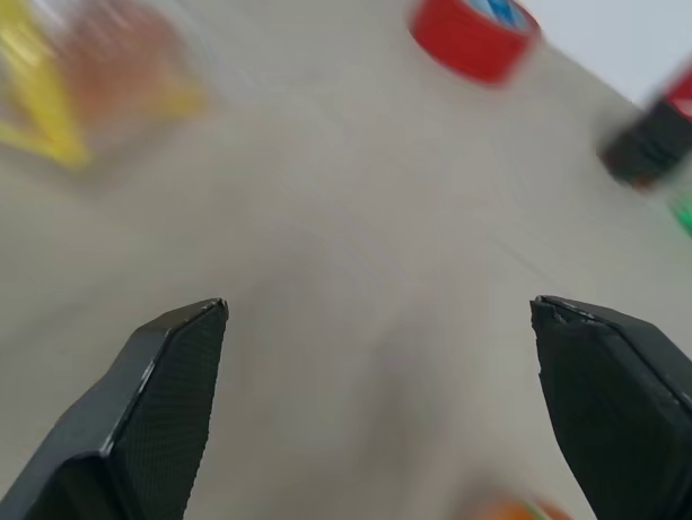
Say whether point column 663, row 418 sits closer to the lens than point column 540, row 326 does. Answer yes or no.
yes
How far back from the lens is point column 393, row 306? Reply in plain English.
Its depth is about 178 mm.
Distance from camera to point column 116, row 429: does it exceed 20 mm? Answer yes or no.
yes
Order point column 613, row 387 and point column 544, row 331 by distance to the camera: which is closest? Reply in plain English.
The nearer one is point column 613, row 387.
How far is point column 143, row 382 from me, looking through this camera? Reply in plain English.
Its depth is about 62 mm.
